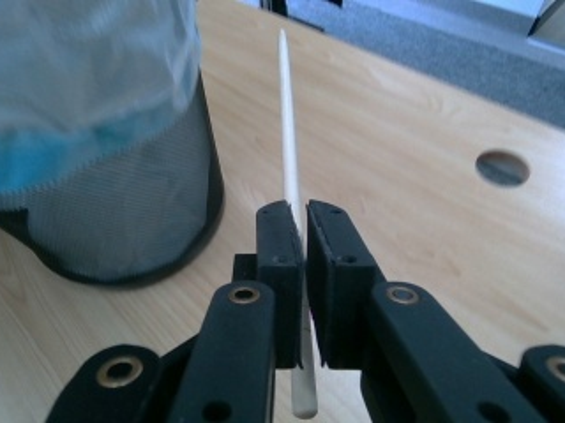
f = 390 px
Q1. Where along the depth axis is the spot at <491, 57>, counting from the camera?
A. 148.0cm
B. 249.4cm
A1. A

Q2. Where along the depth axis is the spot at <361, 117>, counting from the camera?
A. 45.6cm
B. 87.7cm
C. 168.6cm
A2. A

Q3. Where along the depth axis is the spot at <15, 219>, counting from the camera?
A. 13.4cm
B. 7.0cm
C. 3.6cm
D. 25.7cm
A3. D

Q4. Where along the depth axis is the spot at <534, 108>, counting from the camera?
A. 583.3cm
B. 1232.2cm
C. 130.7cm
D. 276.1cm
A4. C

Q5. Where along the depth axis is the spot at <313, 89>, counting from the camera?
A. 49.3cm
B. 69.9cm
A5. A

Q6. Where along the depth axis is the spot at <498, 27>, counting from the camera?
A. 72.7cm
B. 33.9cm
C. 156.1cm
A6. C

